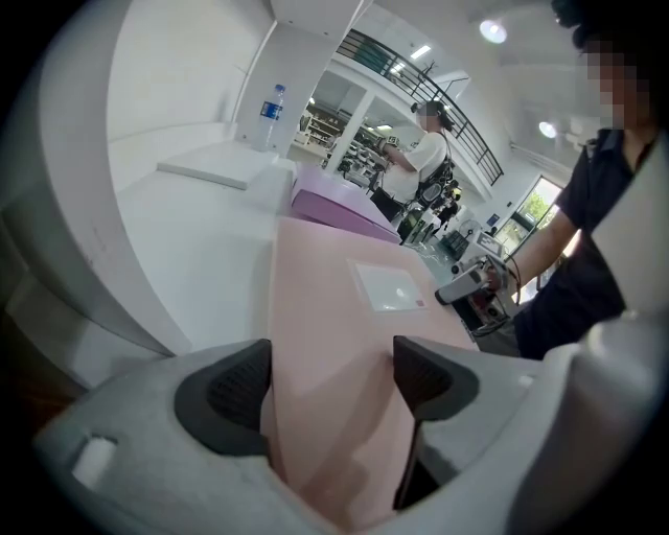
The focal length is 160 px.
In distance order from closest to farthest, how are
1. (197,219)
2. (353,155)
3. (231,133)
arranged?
(197,219) < (231,133) < (353,155)

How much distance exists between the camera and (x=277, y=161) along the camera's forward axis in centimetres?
48.1

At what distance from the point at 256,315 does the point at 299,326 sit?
2.24 inches

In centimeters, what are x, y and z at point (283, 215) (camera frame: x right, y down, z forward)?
(-8.2, -8.3, 24.9)

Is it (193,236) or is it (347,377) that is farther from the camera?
(193,236)

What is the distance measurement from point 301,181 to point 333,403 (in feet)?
0.971

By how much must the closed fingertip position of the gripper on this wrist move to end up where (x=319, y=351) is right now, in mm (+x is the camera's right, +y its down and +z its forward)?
(-16, -5, -29)

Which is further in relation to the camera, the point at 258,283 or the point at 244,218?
the point at 244,218

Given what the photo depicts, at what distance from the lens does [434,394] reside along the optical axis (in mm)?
48

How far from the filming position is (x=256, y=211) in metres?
0.223

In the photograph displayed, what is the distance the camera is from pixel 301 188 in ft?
0.737

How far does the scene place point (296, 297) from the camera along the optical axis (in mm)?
98

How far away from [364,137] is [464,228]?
12.455 ft

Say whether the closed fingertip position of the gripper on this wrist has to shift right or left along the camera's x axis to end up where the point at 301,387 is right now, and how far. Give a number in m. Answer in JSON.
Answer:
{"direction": "left", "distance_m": 0.024}

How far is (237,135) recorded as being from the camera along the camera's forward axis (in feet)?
1.465

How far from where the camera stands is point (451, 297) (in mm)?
162

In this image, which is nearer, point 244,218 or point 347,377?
point 347,377

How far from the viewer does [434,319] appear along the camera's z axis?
0.405ft

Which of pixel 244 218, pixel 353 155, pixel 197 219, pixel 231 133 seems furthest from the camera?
pixel 353 155

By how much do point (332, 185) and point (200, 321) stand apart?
1.181 feet

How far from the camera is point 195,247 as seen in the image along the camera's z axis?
0.133 m

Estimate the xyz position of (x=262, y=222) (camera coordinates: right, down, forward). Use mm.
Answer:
(-102, -63, 213)

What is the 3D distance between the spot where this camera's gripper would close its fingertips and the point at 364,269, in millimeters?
56

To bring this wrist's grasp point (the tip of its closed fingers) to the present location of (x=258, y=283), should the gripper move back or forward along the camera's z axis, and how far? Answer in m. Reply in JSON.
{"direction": "forward", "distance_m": 0.034}

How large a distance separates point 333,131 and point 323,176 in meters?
4.595

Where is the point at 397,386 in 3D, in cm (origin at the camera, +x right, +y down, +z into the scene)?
(3.7, 7.0, 7.5)

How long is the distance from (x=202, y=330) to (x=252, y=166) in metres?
0.379
